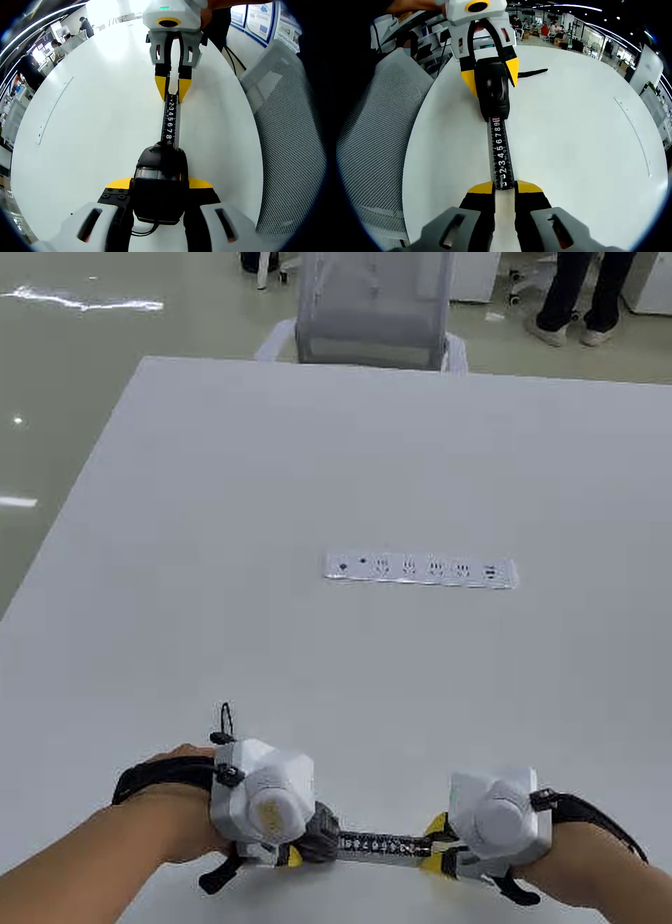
Q: What's the z-distance of the black case at (161,174) from the camera?
a: 119mm
b: 72mm
A: b
Q: how far away is the spot at (92,197) from the black case at (161,174)
a: 339mm
b: 155mm
c: 229mm
A: b
Q: Tell me the distance between the camera and the spot at (175,119).
a: 38mm
b: 182mm
c: 395mm
d: 83mm
A: b
